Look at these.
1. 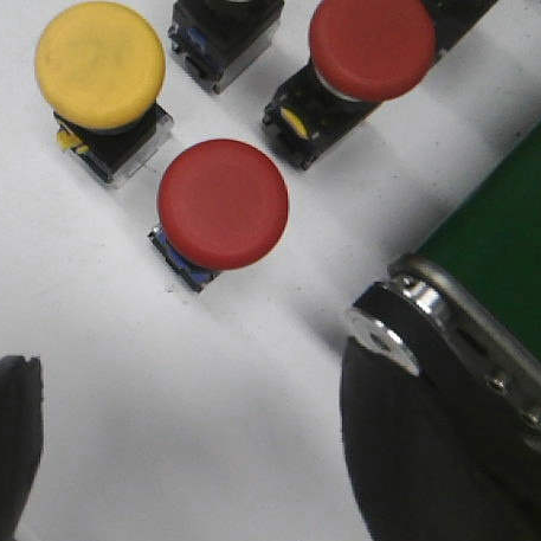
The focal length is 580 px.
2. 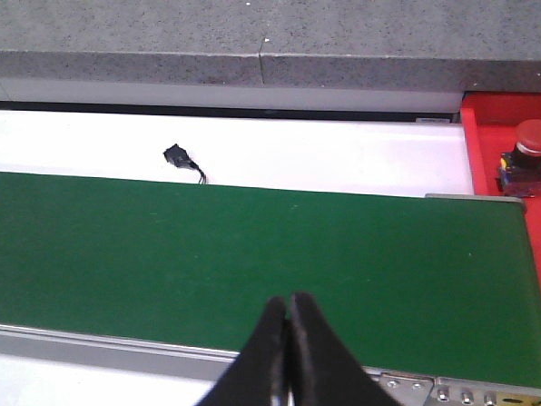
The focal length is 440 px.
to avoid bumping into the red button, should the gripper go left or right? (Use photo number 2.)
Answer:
left
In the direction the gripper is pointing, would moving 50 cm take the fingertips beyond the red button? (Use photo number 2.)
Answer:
yes
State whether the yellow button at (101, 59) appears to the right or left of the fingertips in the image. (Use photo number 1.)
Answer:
left
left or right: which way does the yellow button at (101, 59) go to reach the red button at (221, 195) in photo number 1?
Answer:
right
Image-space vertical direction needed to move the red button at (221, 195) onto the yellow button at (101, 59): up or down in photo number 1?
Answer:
up
